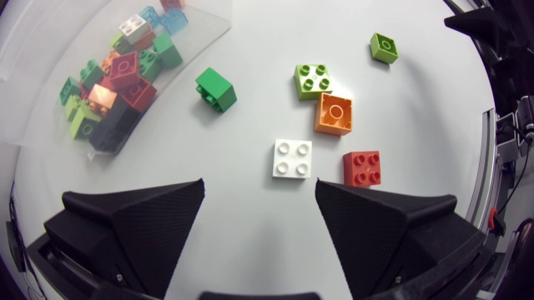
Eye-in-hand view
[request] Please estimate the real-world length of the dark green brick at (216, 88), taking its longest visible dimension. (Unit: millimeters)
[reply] That's around 41 millimeters.
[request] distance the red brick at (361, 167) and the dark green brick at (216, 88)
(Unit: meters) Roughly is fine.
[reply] 0.15 meters
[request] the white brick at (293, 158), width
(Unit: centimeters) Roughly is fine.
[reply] I'd put it at 3 centimeters.
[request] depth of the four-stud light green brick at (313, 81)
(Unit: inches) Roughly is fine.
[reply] 7 inches from the camera.
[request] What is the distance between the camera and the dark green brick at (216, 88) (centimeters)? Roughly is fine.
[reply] Maybe 16 centimeters.
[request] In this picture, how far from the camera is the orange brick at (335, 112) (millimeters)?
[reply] Maybe 167 millimeters.
